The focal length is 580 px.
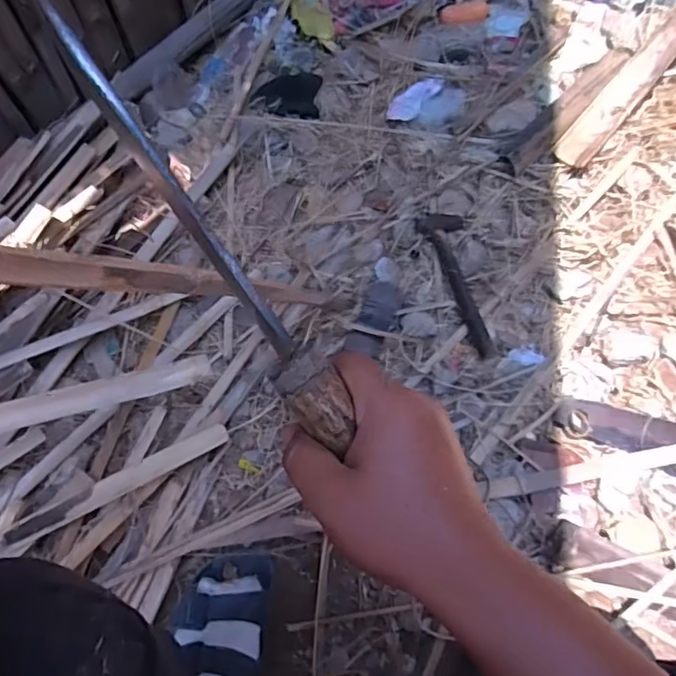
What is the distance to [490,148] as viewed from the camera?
0.91 m

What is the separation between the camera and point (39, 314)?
0.69 m

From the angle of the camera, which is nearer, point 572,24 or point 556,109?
point 556,109

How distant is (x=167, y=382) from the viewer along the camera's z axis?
24.84 inches

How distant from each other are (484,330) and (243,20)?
27.93 inches

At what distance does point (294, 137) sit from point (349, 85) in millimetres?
146

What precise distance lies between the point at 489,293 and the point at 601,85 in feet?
1.39

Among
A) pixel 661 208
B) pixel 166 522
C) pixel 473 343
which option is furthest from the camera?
pixel 661 208

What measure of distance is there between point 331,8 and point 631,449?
2.898ft

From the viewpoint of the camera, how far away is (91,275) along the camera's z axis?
0.29 meters

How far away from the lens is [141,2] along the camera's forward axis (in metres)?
0.89

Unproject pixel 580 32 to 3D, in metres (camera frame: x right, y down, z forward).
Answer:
(0.424, -0.534, 1.038)

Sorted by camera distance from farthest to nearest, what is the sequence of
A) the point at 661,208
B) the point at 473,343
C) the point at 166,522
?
the point at 661,208, the point at 473,343, the point at 166,522

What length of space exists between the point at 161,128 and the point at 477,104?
506 millimetres

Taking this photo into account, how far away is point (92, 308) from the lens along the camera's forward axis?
775 millimetres

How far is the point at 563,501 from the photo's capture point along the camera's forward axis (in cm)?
70.0

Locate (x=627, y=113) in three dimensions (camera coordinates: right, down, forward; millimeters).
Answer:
(460, -358, 945)

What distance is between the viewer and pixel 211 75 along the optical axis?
98.8 cm

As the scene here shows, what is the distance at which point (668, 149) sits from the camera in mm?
930

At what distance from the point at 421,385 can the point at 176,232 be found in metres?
0.42

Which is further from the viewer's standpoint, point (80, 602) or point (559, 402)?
point (559, 402)

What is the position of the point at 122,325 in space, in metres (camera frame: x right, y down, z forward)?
(-0.291, -0.017, 0.765)

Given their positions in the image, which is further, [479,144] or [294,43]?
[294,43]
